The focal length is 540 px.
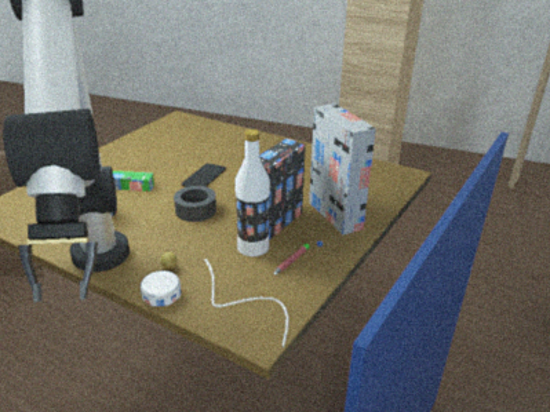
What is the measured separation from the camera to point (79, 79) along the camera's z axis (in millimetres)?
1040

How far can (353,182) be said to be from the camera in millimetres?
1299

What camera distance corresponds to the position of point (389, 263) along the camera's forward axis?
2.823 metres

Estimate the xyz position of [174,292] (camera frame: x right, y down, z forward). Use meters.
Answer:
(-0.213, 0.184, 1.119)

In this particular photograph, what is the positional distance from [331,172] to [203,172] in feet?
1.497

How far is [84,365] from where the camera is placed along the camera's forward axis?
2.171 m

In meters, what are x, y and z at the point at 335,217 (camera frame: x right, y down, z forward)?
(0.153, 0.029, 1.383)

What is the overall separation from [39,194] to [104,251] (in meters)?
0.494

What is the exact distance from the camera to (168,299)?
3.658 feet

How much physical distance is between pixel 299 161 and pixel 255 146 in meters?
0.214

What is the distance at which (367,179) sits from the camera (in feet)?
4.310

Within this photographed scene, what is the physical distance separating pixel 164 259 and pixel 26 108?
20.30 inches

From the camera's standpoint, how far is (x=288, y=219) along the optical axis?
4.587 feet

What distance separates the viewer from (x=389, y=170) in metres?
1.679
